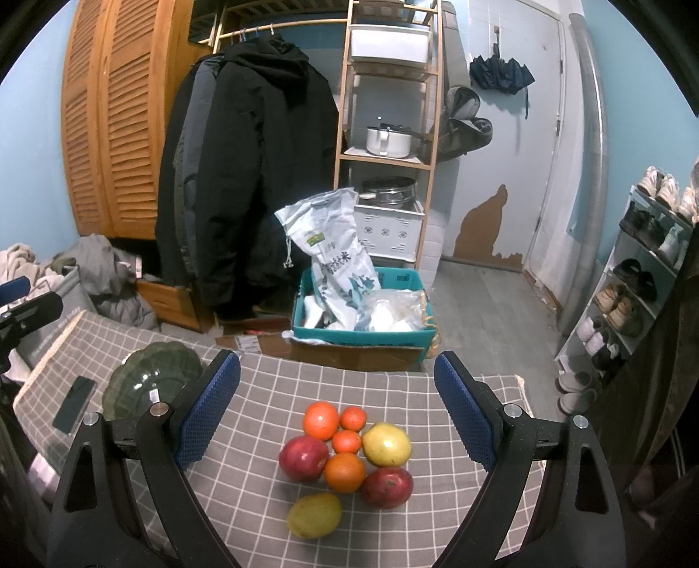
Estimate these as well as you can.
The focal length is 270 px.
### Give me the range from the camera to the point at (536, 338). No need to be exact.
43 inches

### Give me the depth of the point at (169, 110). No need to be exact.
22 inches

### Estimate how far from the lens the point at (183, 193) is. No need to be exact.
24 inches

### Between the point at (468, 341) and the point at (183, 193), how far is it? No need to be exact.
48 inches

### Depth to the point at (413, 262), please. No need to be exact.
34 inches

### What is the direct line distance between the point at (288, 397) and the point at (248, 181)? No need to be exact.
20 inches

